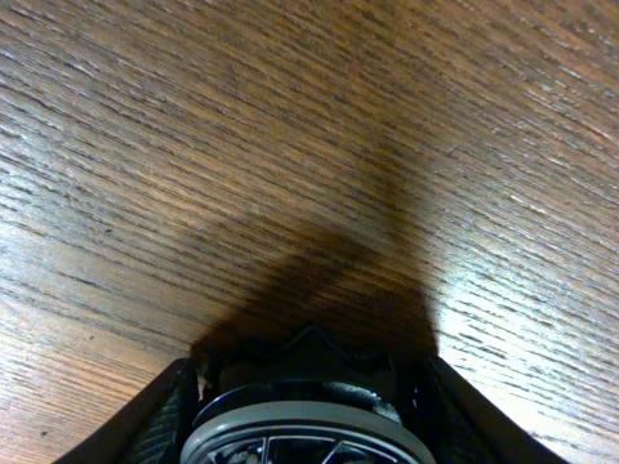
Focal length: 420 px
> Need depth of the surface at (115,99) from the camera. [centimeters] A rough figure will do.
7 centimeters.
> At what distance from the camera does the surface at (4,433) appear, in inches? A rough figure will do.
5 inches.
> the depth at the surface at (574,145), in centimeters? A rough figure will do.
7 centimeters.
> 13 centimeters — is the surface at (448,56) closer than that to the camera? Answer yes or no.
Yes.
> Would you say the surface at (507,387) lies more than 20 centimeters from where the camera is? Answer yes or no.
No.
